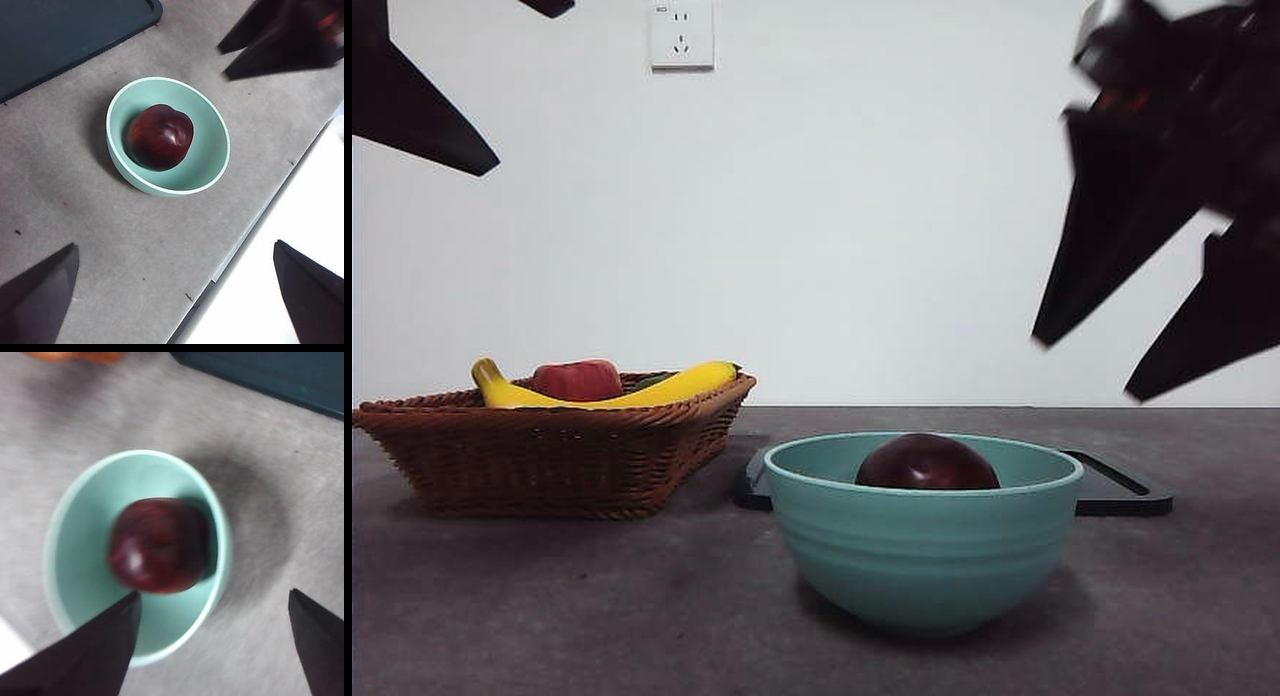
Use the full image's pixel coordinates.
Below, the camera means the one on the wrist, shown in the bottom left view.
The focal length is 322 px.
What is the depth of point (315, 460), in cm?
20.4
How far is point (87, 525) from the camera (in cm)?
20.7
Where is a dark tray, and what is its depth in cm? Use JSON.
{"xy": [337, 380], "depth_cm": 20.2}
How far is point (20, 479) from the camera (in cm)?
30.9
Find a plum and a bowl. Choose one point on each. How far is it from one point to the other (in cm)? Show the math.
Plum: pixel (161, 544), depth: about 17.2 cm
Bowl: pixel (75, 535), depth: about 20.1 cm
Gap in the image plane: about 5.8 cm
Depth gap = 20.1 - 17.2 = 2.9 cm
Total distance = sqrt(gap in the image plane^2 + depth gap^2) = sqrt(5.8^2 + 2.9^2) = 6.5 cm
